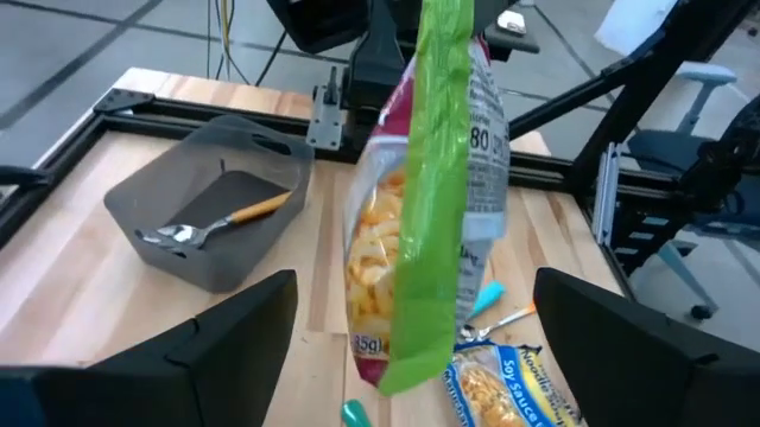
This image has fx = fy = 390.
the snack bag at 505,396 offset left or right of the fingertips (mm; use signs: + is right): +94
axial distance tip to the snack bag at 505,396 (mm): 160
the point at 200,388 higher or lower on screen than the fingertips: lower
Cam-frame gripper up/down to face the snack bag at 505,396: down
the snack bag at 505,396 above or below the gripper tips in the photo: below
